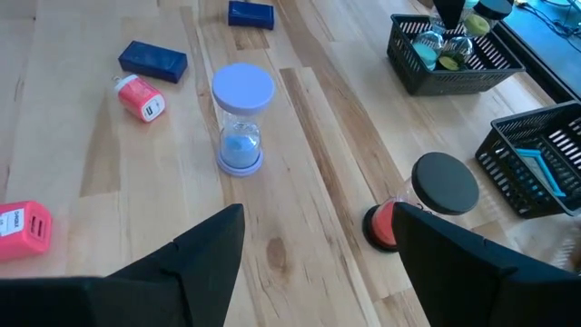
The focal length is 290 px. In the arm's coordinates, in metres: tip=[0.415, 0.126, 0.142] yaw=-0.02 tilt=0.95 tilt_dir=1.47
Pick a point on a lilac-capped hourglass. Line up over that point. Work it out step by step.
Lilac-capped hourglass: pixel (242, 118)
Spot straight below the gripper: (289, 289)
Gap right in the picture ≈ -0.043 m
Gap up in the picture ≈ 0.102 m
Picture right, in the arm's axes = (cos(yaw), sin(yaw)) = (cos(-0.02), sin(-0.02)) = (1.000, -0.020)
Picture up, in the arm's axes = (-sin(yaw), cos(yaw)) = (0.020, 1.000)
Move = gap right × picture right + gap up × picture up = -0.043 × (1.000, -0.020) + 0.102 × (0.020, 1.000) = (-0.041, 0.103) m
Goal = tip + move = (0.415, 0.126) + (-0.041, 0.103) = (0.374, 0.229) m
Length of the move = √((-0.041)² + 0.103²) = 0.111 m
Lined up before the move (within 0.02 m)? 0.111 ≥ 0.02, so no
